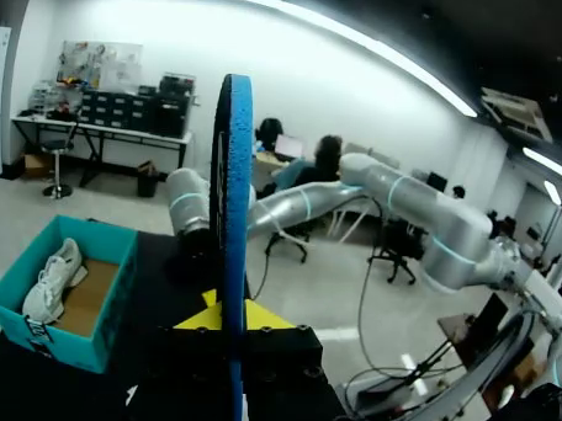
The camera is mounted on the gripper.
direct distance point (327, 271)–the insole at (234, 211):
8.4ft
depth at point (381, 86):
10.2ft
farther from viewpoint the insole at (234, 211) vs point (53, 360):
point (53, 360)
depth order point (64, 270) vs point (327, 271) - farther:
point (327, 271)
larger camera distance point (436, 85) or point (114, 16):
point (436, 85)
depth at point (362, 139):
11.1ft
